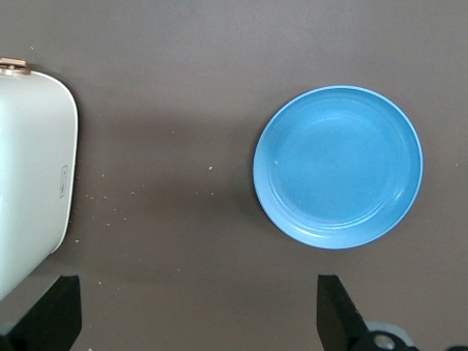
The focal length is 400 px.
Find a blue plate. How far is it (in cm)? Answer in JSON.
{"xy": [339, 165], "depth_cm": 49.0}
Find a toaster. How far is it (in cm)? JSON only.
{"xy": [2, 120], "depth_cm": 33.5}
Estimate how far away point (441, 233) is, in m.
0.508
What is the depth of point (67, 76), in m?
0.481
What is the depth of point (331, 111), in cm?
47.6
